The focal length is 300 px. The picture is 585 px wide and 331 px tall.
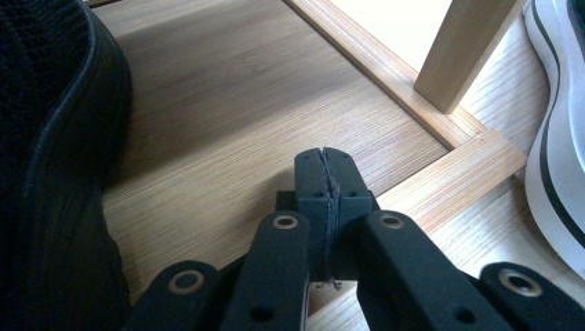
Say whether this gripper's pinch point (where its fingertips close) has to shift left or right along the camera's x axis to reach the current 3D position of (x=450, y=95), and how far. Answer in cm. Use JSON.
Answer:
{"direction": "right", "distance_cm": 5.5}

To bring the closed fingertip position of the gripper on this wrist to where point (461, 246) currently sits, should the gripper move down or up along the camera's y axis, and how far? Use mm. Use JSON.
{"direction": "down", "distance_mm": 22}

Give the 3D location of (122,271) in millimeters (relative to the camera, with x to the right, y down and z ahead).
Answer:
(-55, 34, 97)

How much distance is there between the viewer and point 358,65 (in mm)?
150

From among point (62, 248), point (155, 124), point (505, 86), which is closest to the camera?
point (62, 248)

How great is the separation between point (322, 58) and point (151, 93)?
0.09 m

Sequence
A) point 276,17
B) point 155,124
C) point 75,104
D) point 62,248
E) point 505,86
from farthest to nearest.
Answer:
1. point 276,17
2. point 505,86
3. point 155,124
4. point 75,104
5. point 62,248

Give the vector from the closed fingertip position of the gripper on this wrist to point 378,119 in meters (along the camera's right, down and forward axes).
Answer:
(0.029, -0.028, 0.020)

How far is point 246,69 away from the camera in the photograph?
0.496ft

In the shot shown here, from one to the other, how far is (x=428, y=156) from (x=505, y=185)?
1.33 inches

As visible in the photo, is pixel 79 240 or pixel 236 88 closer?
pixel 79 240

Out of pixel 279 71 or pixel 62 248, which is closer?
pixel 62 248

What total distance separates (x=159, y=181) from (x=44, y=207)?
1.81 inches

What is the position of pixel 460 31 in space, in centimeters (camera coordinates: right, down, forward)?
(6.0, -4.8, 10.6)

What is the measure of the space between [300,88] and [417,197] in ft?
0.24

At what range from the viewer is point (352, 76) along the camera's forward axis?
0.15 meters

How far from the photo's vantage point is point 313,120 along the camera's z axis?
5.26 inches

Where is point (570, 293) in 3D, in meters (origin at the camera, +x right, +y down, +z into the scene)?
(0.093, 0.043, 0.100)

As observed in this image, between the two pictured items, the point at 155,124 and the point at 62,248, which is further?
the point at 155,124

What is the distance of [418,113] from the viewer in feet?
0.43

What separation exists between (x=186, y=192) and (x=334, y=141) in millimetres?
63

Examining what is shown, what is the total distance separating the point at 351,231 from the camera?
0.244 feet

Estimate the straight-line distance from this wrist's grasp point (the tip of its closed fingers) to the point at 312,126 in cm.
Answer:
3.1

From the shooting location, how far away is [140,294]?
0.310 ft

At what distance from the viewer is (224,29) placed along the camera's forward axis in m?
0.17

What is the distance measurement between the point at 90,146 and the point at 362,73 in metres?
0.12

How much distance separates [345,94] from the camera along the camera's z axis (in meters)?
0.14
